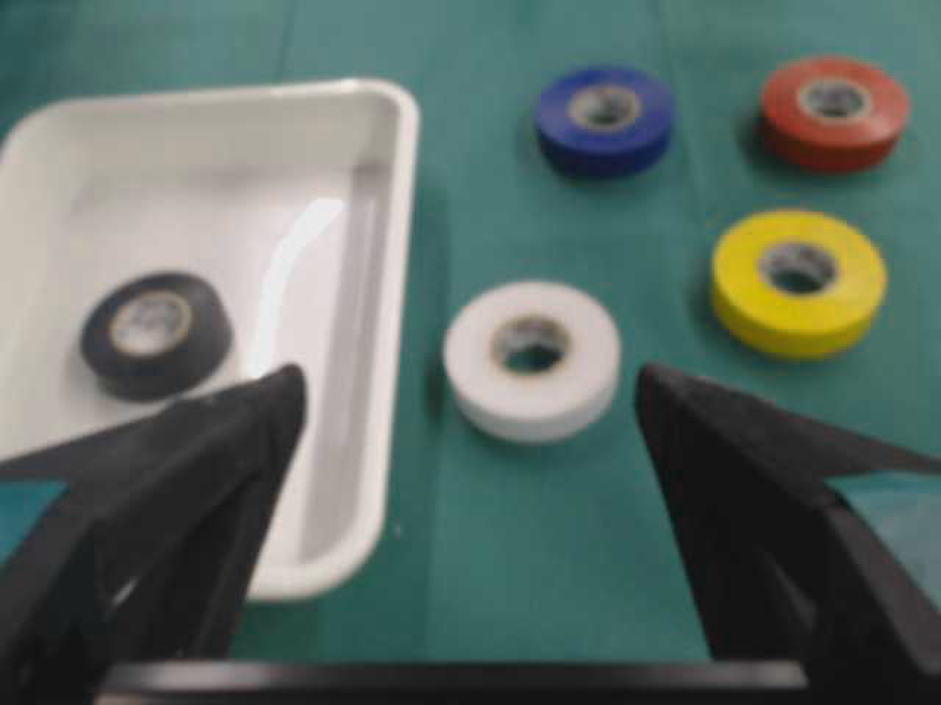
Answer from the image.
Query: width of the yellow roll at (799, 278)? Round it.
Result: Around 3 in, I'd say.
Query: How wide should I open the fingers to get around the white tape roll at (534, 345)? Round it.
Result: About 3 in.
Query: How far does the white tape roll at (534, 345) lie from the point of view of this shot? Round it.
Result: Estimated at 17 in.
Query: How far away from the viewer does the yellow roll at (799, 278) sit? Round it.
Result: Looks like 17 in.
